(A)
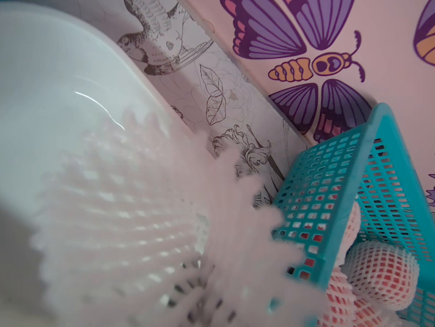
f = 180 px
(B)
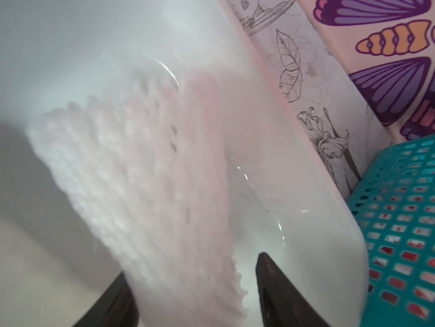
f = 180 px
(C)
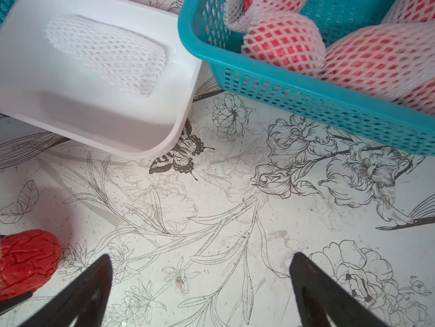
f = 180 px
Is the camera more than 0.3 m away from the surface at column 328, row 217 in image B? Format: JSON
{"estimate": false}
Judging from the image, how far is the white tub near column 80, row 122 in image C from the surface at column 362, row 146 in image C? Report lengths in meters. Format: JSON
{"estimate_m": 0.387}
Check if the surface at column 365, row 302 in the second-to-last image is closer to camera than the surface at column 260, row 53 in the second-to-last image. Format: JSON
{"estimate": true}
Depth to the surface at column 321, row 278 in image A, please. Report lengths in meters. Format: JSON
{"estimate_m": 0.131}
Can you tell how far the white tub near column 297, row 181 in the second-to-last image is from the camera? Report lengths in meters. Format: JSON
{"estimate_m": 0.128}
